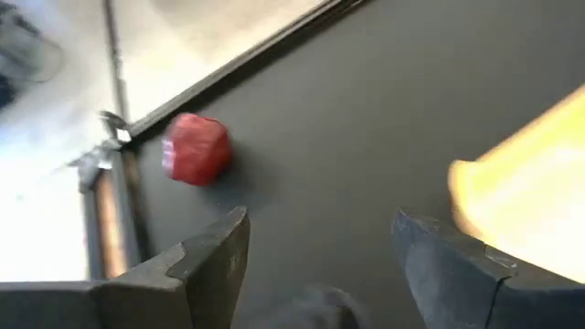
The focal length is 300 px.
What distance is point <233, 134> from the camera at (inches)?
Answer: 15.7 inches
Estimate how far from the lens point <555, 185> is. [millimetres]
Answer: 256 millimetres
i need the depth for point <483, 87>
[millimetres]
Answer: 330 millimetres
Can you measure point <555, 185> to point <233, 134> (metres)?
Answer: 0.347 metres
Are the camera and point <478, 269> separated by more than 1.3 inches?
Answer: yes
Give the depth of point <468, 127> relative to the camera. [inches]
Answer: 12.4 inches
